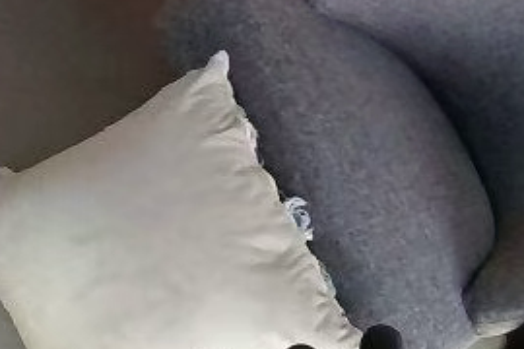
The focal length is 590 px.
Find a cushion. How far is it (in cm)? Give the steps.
Pixel: (142, 254)
Endpoints: (21, 336), (283, 205)
Apparent span = √((283 - 21)² + (336 - 205)²) = 293 px
Physical span ≈ 32.7 cm
Depth = focal length · physical span / apparent span = 590 · 32.7 / 293 = 65.8 cm
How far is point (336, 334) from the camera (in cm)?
63.0
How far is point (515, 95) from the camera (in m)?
1.08
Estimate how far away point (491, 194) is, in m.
1.08
